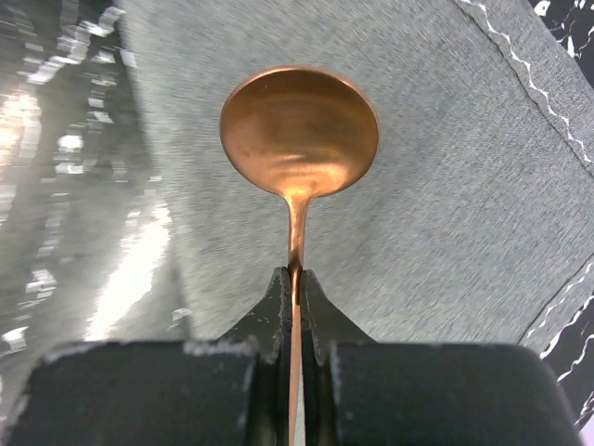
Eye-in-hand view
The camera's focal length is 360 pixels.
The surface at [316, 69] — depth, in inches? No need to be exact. 4
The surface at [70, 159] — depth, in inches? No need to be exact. 7
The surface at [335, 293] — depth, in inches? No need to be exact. 9
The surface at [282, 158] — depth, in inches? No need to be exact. 5
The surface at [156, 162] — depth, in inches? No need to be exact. 7
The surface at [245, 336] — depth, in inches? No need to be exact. 3
